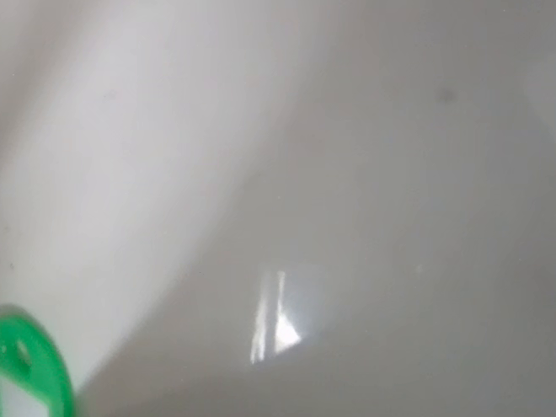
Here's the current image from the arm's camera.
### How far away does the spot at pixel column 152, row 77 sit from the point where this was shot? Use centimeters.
The camera is 6 cm from the spot at pixel column 152, row 77.

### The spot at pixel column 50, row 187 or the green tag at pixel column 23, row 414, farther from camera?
The green tag at pixel column 23, row 414 is farther.

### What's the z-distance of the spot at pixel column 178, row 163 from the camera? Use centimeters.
7 cm, roughly.

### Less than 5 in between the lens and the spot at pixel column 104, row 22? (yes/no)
Yes.

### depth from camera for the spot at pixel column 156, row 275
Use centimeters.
That's 8 cm.

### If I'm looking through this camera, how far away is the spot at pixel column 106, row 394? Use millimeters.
Close to 87 mm.

